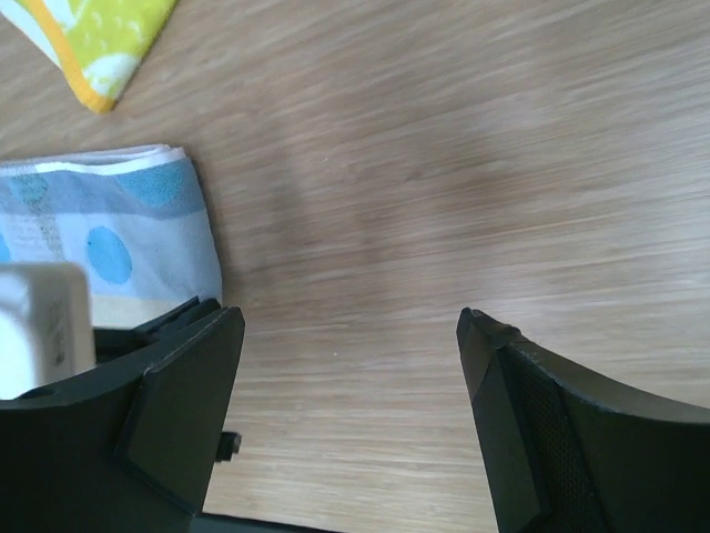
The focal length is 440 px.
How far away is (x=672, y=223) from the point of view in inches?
7.36

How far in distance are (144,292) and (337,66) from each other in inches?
7.84

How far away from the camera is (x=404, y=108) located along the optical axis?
0.709 ft

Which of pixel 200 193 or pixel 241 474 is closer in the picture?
pixel 200 193

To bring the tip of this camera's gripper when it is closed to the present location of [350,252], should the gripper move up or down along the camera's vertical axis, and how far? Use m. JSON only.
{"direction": "up", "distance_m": 0.026}

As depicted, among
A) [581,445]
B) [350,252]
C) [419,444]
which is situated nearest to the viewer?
[581,445]

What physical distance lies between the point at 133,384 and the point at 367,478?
255 millimetres

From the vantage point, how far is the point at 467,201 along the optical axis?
0.22 m

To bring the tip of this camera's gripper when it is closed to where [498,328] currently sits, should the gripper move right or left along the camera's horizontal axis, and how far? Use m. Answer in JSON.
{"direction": "right", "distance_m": 0.043}

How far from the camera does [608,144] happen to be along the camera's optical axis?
0.615ft

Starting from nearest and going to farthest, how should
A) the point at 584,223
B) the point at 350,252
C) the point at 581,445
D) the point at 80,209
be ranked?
the point at 581,445
the point at 584,223
the point at 350,252
the point at 80,209

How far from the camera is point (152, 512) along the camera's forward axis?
8.7cm

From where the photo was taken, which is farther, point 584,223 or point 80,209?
point 80,209

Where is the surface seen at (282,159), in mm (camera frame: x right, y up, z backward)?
(-43, 61, -250)

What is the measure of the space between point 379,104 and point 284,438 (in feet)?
0.78

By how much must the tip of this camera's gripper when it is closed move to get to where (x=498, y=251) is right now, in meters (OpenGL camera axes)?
(0.074, 0.025, -0.070)

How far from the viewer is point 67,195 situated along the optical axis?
300 mm

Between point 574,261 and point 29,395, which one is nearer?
point 29,395

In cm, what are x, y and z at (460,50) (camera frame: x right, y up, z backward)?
(4.8, 9.9, -19.9)

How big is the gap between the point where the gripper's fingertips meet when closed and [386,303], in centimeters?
10.5

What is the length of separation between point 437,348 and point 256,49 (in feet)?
0.64

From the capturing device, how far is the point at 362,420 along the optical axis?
28.4 cm

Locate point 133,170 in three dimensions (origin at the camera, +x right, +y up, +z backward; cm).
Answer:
(-13.4, 5.7, -25.9)

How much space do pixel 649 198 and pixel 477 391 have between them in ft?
0.42

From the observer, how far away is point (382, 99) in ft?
0.72

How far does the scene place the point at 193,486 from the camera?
0.11 meters
